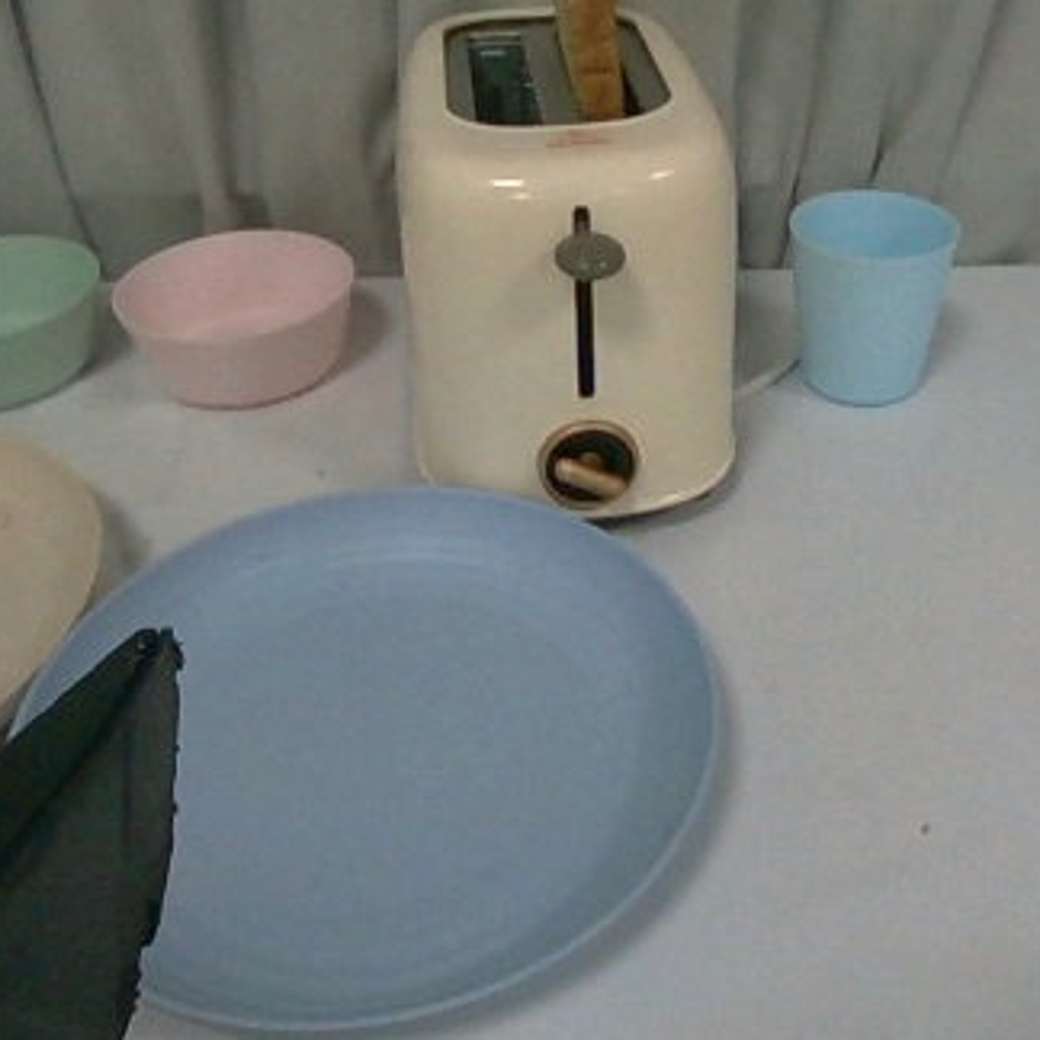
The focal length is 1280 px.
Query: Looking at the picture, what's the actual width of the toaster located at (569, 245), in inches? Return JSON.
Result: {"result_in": 4.9}
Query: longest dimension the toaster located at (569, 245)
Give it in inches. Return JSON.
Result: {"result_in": 7.3}
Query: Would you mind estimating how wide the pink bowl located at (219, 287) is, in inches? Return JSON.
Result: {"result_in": 4.4}
